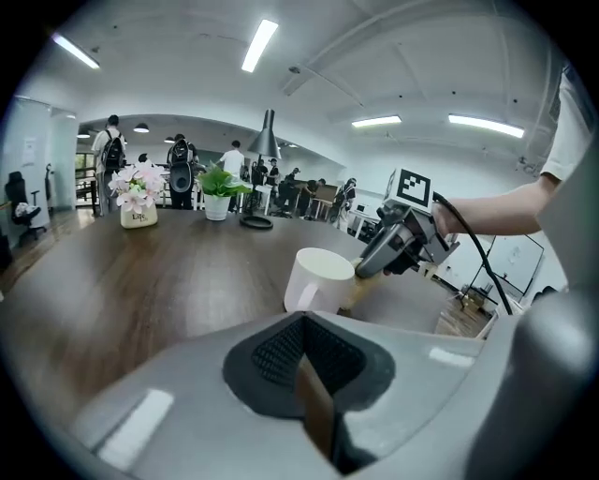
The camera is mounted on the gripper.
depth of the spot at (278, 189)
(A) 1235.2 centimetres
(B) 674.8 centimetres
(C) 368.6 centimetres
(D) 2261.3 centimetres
C

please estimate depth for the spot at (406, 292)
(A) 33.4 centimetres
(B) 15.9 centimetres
A

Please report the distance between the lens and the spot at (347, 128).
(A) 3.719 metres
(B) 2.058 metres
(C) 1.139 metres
A

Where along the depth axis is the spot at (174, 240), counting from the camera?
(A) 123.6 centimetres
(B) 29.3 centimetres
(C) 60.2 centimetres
B

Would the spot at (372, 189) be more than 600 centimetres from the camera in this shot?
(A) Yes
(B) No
B

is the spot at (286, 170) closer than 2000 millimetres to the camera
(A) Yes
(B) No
B

